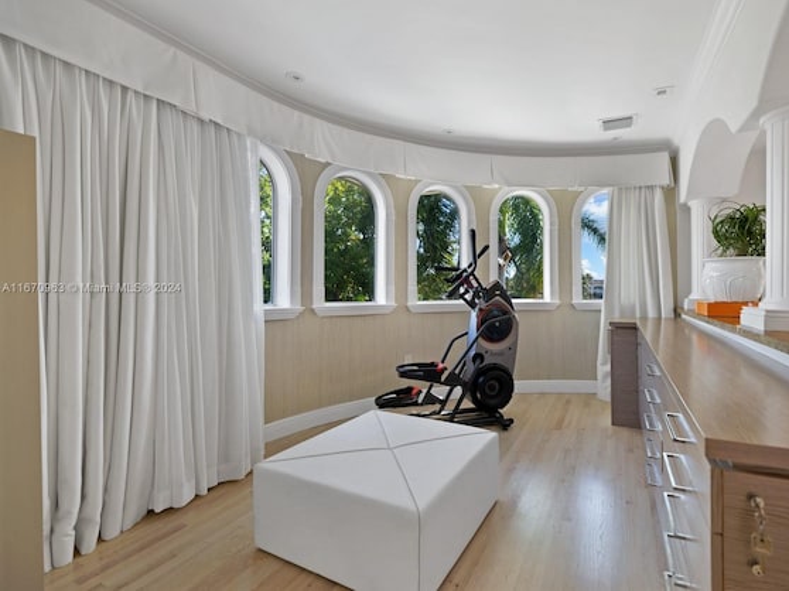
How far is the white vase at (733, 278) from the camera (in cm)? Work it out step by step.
Edges: (701, 278), (764, 278)
Actual size ≈ 35.5 cm
Size in the image = 764 - 701 = 63 px
Focal length ≈ 420 px
Distance = focal length × actual size / size in the image = 420 × 35.5 / 63 = 236.7 cm
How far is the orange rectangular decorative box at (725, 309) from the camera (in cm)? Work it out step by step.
Edges: (694, 304), (755, 305)
Actual size ≈ 35.0 cm
Size in the image = √((755 - 694)² + (305 - 304)²) = 61 px
Distance = focal length × actual size / size in the image = 420 × 35.0 / 61 = 241.0 cm
